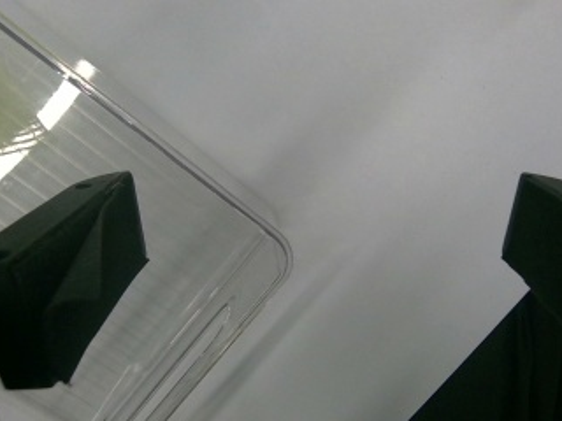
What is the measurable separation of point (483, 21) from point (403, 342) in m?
0.171

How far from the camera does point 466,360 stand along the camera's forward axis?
20.8cm

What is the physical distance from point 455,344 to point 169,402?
0.515ft

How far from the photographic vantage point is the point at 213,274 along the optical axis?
0.625 ft

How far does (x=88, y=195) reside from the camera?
0.078 metres

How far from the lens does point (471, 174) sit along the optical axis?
0.192m

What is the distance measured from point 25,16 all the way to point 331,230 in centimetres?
16.3

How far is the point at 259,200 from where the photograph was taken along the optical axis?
0.186 meters

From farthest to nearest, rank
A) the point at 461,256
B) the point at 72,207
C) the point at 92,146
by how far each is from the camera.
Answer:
the point at 461,256, the point at 92,146, the point at 72,207

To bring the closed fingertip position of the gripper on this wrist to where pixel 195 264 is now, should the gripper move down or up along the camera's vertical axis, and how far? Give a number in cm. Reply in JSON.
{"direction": "down", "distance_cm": 3.1}

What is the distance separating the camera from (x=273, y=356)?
199 millimetres

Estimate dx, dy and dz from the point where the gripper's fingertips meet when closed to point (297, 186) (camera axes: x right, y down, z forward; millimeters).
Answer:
(-4, -7, 80)

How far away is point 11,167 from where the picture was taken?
0.176 m

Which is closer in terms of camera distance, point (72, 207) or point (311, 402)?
point (72, 207)

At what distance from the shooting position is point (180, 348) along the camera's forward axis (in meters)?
0.195

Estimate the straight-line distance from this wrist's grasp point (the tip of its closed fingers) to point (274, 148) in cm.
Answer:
8.1

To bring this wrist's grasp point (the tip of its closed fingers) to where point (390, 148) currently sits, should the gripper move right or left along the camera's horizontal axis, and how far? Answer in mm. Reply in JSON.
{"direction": "right", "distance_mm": 42}

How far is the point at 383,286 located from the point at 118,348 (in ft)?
0.449

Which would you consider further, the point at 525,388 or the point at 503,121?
the point at 525,388

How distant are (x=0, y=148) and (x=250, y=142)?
0.355 feet

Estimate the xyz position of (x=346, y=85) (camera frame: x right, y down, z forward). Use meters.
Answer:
(0.032, -0.060, 0.181)

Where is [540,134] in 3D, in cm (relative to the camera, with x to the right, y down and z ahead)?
(13.7, -4.0, 19.1)

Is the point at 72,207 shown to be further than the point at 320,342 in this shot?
No

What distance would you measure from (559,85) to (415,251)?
11.5 centimetres

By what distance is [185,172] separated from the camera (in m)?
0.182

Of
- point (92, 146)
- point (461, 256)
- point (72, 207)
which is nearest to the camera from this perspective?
point (72, 207)

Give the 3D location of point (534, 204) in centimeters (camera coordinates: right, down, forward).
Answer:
(5.6, -0.1, 8.0)
